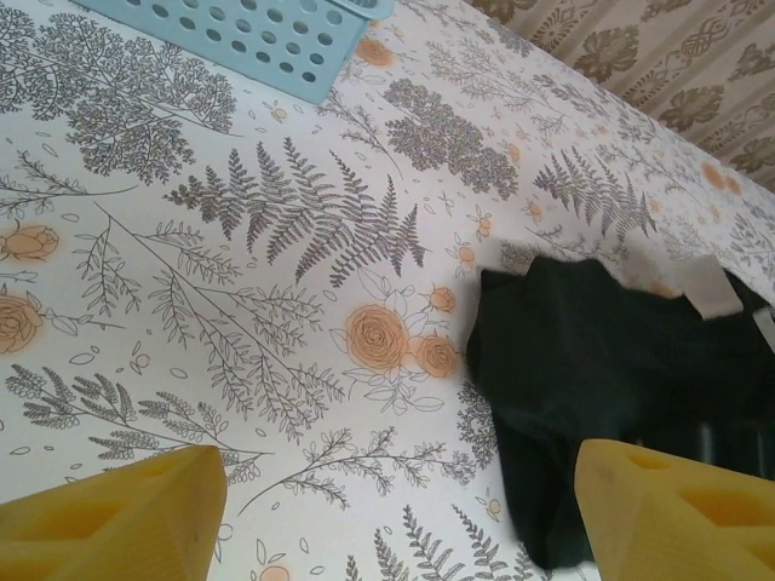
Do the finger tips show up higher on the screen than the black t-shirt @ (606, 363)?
No
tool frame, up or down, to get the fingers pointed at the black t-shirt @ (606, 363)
Down
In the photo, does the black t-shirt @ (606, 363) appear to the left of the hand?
No
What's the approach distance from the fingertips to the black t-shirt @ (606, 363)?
0.149m
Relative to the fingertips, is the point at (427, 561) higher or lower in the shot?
Lower
